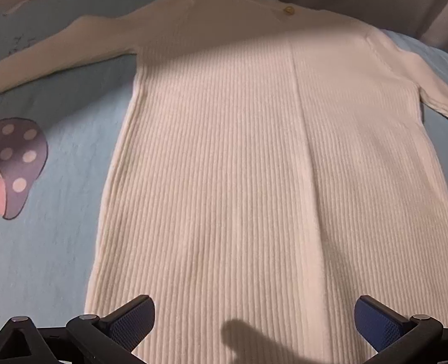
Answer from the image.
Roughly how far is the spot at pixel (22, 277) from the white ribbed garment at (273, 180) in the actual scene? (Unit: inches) 8.5 in
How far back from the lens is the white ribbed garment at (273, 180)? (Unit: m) 0.250 m
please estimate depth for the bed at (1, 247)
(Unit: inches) 8.0 in
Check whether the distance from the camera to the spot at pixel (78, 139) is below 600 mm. Yep
